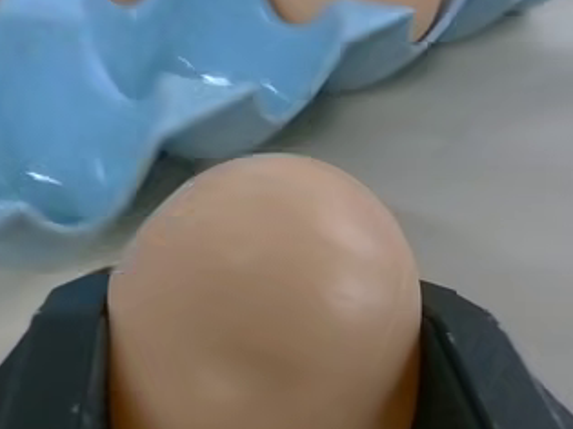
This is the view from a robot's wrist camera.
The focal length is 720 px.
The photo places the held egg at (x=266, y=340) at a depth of 74 mm.
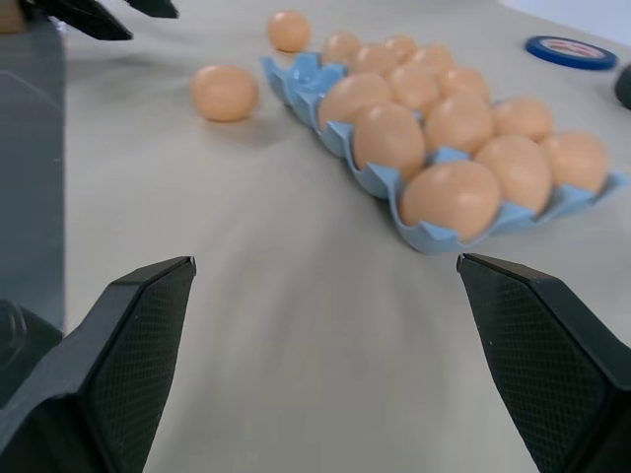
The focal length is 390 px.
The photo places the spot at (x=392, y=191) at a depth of 197 mm.
